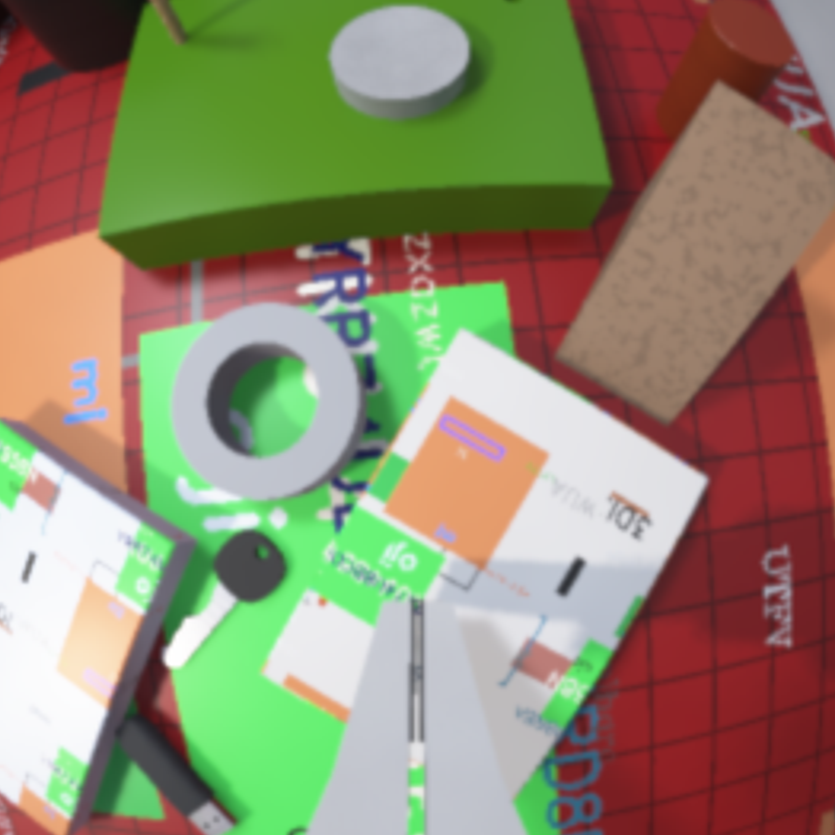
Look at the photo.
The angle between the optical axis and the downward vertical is 8 deg.
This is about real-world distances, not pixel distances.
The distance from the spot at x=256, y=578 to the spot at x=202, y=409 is 52 mm.
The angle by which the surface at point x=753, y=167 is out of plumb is 43 deg.
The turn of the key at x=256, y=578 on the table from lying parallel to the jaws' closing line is 48 deg.
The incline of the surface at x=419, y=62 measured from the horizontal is 0 deg.
